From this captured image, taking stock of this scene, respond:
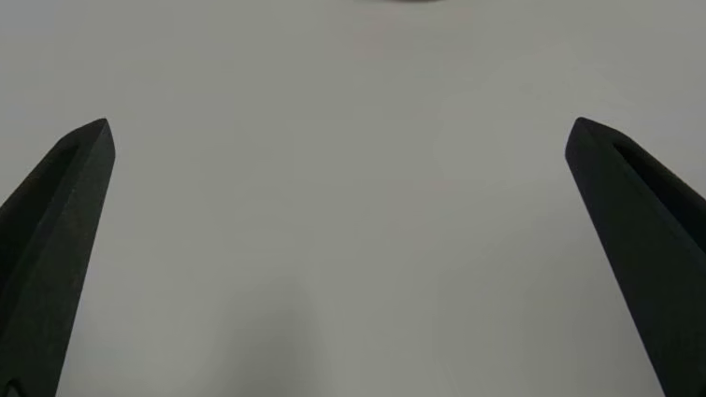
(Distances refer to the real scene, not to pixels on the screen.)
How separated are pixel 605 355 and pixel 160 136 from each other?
10.27 inches

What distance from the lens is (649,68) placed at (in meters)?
0.36

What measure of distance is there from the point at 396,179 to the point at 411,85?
0.07m

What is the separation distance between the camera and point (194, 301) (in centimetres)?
30.3

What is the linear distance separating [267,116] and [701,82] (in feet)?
0.80

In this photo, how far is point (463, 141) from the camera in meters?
0.34

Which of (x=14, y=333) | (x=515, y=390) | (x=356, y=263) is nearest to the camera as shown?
(x=14, y=333)

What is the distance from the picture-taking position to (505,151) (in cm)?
33.6

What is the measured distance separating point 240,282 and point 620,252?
0.745ft

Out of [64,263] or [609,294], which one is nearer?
[64,263]

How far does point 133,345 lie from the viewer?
29.3 centimetres

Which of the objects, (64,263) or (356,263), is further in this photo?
(356,263)

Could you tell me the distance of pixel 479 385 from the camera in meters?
0.28

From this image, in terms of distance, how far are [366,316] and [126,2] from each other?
0.958ft

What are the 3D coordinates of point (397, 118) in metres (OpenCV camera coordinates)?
(0.025, -0.047, 0.351)

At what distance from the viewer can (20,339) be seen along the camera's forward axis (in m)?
0.07

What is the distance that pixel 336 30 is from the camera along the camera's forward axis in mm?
389

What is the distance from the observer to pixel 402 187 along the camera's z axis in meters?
0.33

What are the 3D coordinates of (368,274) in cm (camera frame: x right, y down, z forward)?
(0.7, 3.7, 30.5)

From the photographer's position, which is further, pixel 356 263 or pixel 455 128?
pixel 455 128

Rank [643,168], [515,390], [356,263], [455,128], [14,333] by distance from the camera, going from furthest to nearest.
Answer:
[455,128] → [356,263] → [515,390] → [643,168] → [14,333]

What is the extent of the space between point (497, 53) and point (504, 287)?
5.86 inches

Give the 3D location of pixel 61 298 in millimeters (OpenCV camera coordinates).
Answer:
(-44, 15, 87)
